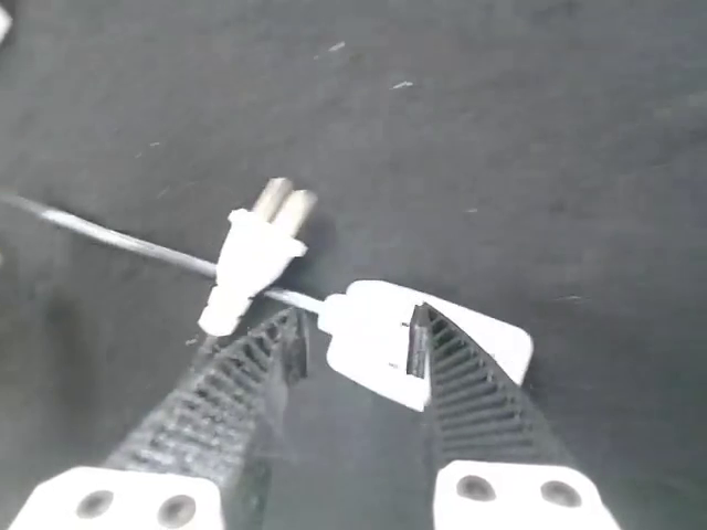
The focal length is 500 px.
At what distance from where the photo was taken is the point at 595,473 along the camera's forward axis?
0.14 metres

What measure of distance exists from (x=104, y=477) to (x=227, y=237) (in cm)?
10.5

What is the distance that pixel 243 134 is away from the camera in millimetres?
176

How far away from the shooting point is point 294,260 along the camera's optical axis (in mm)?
167

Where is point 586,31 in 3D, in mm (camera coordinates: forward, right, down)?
(151, 71, -68)

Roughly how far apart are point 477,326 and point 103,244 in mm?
136

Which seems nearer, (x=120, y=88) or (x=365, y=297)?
(x=365, y=297)

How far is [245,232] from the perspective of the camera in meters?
0.16

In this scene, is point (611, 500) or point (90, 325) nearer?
point (611, 500)

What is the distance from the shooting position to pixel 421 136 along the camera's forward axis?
6.30 inches

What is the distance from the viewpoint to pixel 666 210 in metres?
0.14

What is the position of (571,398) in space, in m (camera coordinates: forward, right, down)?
(0.143, 0.063, 0.040)

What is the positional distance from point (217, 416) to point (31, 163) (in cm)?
15.8

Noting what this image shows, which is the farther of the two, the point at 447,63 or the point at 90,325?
the point at 90,325

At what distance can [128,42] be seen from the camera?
0.19 m

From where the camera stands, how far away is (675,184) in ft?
0.46

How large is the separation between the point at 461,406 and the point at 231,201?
0.366 ft

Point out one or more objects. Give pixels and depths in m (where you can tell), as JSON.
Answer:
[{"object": "loose two-prong plug", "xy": [252, 266], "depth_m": 0.157}, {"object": "white outlet socket", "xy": [486, 337]}]
